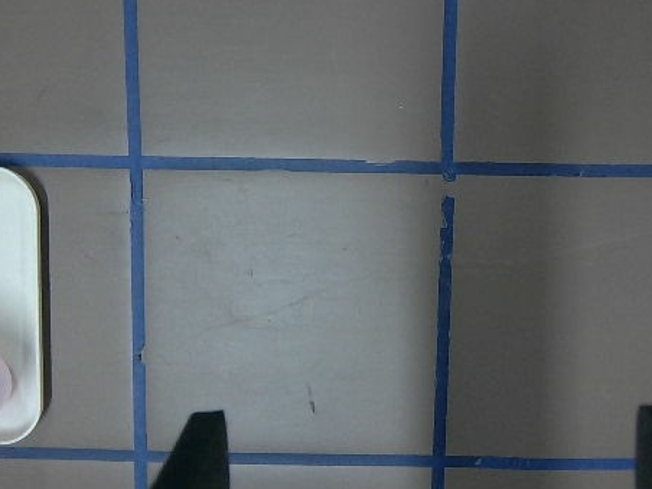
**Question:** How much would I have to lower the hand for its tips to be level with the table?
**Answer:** approximately 14.3 inches

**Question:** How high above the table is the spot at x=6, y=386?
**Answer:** approximately 0.6 inches

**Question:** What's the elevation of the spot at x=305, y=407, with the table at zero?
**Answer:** approximately 0.0 inches

